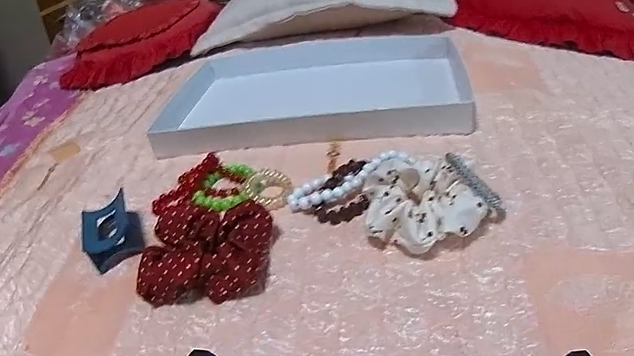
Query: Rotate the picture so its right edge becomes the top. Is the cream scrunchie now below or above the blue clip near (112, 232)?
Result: above
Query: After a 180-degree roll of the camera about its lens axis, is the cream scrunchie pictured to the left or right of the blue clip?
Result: left
